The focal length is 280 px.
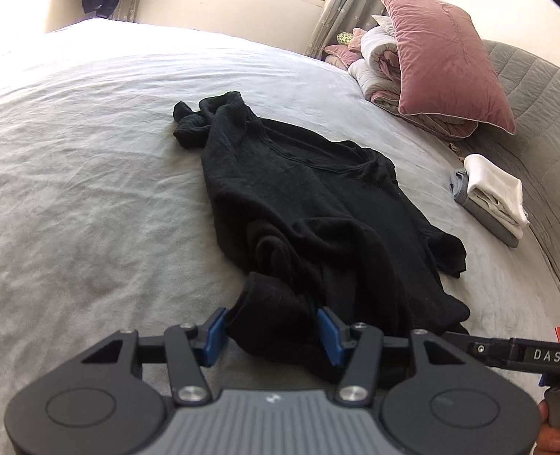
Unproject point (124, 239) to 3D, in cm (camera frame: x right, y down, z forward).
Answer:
(-11.2, 0.7, 17.6)

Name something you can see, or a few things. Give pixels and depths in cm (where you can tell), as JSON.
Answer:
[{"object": "padded grey headboard", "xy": [525, 99]}, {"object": "grey bed sheet", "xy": [91, 172], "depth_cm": 20.9}, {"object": "pink pillow", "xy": [449, 63], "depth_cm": 61.1}, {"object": "black T-shirt", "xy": [305, 194], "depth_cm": 27.6}]

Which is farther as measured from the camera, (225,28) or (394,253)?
(225,28)

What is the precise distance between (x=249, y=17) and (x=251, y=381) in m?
2.53

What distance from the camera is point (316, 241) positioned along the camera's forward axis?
192 mm

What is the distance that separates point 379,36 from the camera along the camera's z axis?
891 millimetres

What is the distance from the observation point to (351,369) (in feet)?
0.22

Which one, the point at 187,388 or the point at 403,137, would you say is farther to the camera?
the point at 403,137

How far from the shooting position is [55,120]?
0.25m

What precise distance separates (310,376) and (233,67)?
0.70 metres

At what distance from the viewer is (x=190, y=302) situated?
161mm

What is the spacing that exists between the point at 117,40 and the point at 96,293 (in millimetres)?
961

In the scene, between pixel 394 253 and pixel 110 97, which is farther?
pixel 110 97

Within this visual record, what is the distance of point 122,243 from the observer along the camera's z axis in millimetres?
173

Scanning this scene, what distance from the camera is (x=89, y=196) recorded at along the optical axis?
19.0 cm

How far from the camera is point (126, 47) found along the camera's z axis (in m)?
0.58

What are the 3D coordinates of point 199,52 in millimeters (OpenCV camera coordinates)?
(-231, -523, 671)

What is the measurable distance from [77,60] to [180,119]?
48.3 cm
